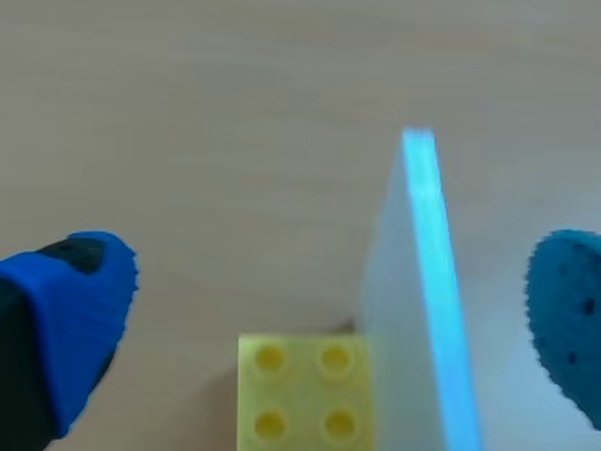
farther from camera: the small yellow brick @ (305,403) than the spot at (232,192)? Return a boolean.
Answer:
false
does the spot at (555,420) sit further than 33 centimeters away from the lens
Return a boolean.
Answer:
false
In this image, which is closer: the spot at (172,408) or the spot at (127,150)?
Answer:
the spot at (172,408)
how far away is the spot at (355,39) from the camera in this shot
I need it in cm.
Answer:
about 24.9 centimeters
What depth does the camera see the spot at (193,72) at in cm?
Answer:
about 23.6 centimeters
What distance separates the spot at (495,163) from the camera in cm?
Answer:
about 22.2 centimeters
